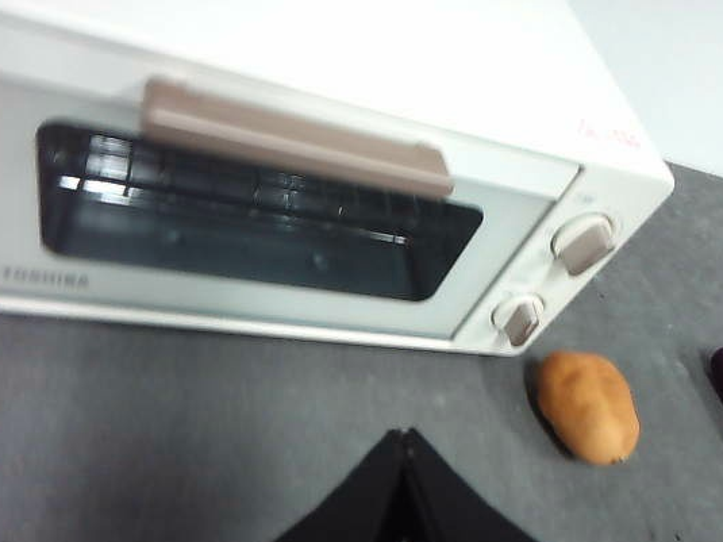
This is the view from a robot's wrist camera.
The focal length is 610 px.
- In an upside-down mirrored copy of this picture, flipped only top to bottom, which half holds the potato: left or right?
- right
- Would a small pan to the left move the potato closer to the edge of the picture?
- yes
